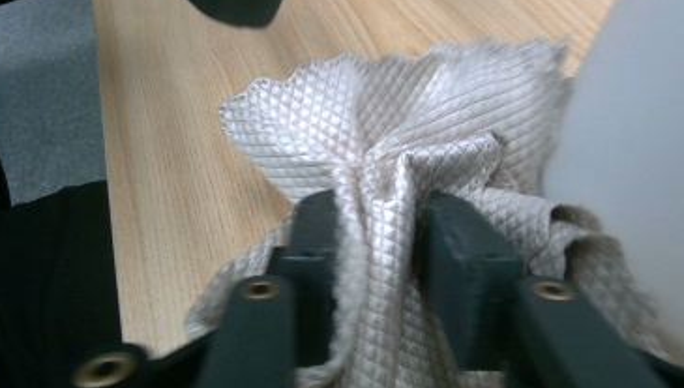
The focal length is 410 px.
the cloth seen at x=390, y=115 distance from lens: 10.7 cm
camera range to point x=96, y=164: 102.8 cm
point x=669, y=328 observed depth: 10.4 cm
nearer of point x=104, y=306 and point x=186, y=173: point x=186, y=173
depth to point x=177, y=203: 14.3 cm
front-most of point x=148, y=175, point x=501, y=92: point x=501, y=92
